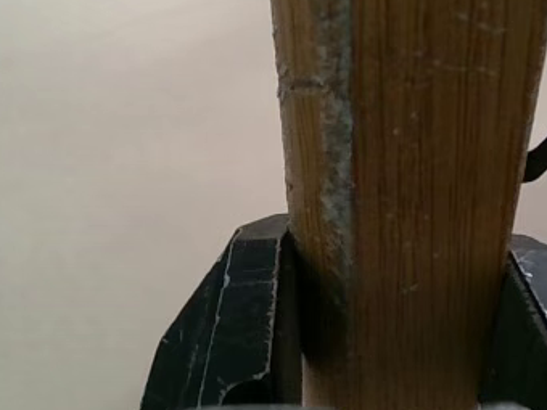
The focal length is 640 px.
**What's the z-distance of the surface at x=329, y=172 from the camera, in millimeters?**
72 millimeters

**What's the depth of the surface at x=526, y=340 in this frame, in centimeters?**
7.2 centimeters

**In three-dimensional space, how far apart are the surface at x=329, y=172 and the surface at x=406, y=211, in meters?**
0.011 meters

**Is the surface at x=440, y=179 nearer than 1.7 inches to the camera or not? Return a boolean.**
false

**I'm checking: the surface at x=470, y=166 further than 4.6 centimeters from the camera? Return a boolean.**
true

